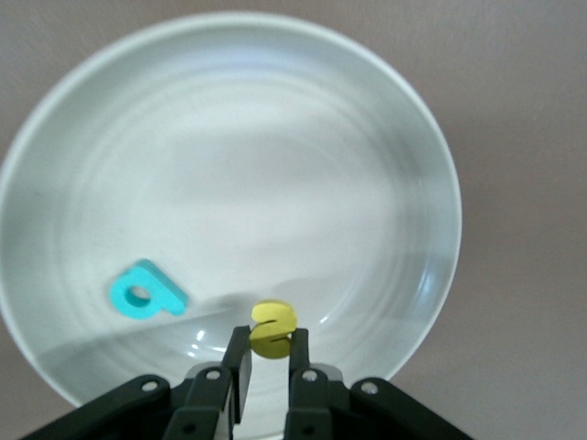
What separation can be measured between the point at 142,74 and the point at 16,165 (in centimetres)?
5.4

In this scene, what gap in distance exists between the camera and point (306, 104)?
0.154m

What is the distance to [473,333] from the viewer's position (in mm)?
229

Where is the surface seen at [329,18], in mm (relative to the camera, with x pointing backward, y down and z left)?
(-155, -89, -15)

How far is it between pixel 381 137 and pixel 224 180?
0.074 metres

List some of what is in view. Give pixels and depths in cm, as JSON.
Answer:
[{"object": "beige plate", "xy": [385, 119], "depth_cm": 15.7}]

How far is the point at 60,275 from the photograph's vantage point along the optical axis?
15.0 centimetres

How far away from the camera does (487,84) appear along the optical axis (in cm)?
18.0

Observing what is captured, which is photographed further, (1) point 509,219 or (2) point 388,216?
(1) point 509,219

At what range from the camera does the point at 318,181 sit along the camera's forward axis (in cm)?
17.0

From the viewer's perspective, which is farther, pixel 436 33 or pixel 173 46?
pixel 436 33

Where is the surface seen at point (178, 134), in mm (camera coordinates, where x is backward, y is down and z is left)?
(-148, -37, 49)

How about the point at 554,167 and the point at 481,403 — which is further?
the point at 481,403

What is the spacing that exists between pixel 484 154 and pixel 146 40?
0.172 metres

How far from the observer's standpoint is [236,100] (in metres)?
0.149

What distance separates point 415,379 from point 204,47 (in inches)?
8.84

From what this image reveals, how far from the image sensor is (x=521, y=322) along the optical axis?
0.236 metres

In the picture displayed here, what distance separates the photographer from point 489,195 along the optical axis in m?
0.200
